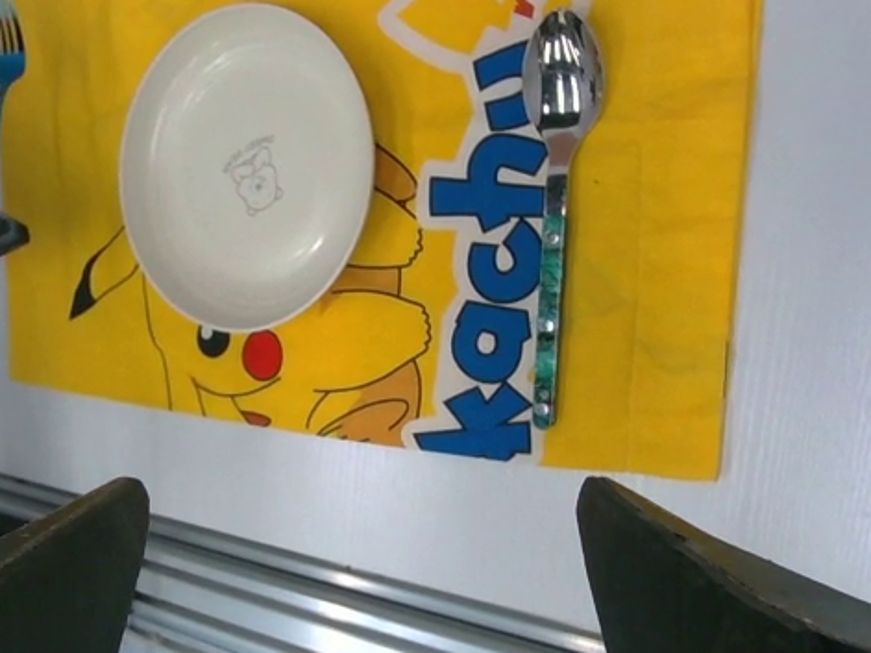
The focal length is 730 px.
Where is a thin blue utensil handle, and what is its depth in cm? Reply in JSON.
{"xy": [550, 317], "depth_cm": 38.8}
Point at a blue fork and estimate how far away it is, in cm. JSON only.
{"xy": [2, 15], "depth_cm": 56.7}
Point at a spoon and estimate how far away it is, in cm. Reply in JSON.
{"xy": [561, 58], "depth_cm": 35.2}
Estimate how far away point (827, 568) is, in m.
0.348
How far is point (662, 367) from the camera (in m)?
0.370
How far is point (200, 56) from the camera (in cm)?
46.5
